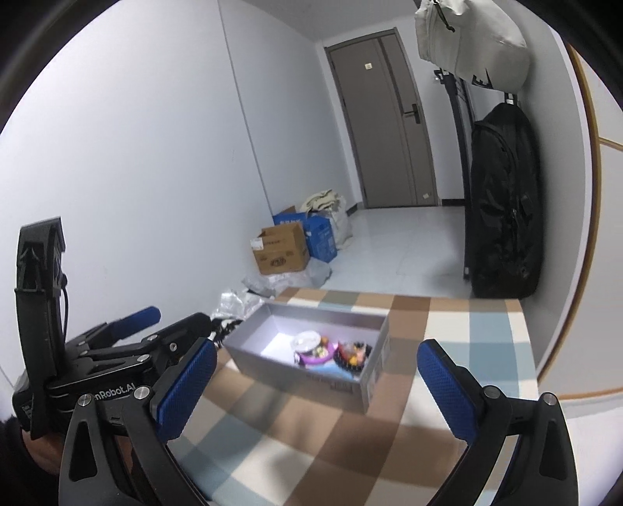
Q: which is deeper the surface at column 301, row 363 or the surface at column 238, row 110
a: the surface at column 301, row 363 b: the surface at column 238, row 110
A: b
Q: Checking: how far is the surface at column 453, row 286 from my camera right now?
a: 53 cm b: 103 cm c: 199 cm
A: b
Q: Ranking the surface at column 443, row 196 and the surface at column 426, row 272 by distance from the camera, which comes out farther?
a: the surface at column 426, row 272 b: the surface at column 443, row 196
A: b
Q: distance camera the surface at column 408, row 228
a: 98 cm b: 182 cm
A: b
